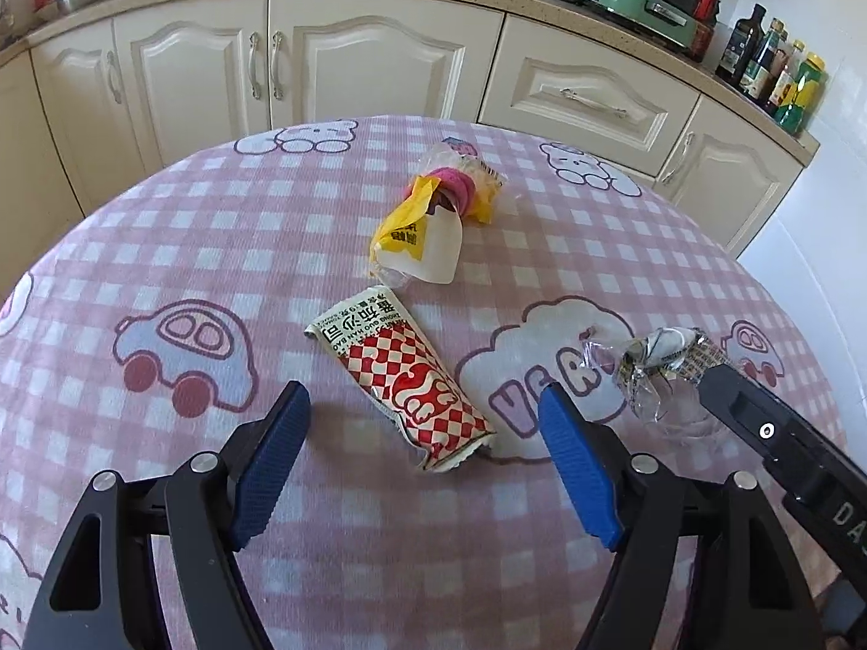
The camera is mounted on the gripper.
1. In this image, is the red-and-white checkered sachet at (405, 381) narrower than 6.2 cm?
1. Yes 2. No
1. Yes
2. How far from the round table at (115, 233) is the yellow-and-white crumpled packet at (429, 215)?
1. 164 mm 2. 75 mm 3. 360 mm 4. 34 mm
1. 164 mm
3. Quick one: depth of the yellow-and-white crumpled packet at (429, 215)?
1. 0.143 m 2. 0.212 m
1. 0.143 m
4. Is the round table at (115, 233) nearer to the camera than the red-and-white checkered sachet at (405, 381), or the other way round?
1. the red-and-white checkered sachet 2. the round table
1. the red-and-white checkered sachet
